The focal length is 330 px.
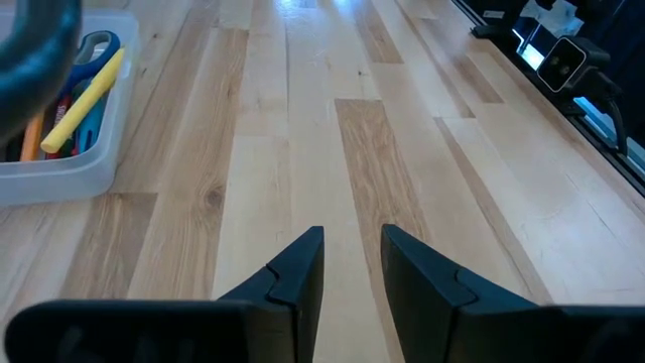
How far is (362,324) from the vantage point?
0.558 feet

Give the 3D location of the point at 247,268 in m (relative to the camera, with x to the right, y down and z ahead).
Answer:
(-0.044, 0.047, 0.185)

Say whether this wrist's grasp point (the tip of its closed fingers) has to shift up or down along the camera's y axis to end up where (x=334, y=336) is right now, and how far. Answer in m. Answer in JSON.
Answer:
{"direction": "down", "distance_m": 0.058}

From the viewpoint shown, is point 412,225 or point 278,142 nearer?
point 412,225

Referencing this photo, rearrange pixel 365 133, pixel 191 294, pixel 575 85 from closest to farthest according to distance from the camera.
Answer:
pixel 191 294, pixel 365 133, pixel 575 85

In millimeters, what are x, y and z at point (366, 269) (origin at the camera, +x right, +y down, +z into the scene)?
(24, 50, 192)

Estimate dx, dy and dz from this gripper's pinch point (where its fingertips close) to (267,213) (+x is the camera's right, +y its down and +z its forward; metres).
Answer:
(-0.047, -0.001, 0.103)

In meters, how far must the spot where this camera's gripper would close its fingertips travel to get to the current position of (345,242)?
0.095

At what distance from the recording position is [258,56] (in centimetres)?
34.9

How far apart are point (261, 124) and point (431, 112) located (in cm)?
16.0

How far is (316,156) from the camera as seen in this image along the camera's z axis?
25.2 centimetres

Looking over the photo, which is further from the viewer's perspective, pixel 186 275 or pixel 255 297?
pixel 186 275

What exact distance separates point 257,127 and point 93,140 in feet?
0.379

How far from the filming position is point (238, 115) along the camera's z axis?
0.913ft

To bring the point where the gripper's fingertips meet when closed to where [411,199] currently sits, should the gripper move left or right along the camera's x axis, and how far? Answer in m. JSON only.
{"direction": "right", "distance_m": 0.051}

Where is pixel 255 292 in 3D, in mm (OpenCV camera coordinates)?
(-13, 21, 62)

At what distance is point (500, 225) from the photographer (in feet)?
0.735

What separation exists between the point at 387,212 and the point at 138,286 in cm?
15.4

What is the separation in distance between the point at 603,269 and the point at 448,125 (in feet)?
0.509

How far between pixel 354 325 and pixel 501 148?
0.206m

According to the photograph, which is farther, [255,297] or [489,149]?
[489,149]

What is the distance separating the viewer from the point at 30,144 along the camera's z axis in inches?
8.10

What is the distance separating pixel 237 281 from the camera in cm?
17.9

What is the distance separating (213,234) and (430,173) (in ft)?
0.536

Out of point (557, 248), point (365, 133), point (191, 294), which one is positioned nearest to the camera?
point (191, 294)

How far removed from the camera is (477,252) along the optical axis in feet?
0.680

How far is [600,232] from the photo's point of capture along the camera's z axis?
0.228m
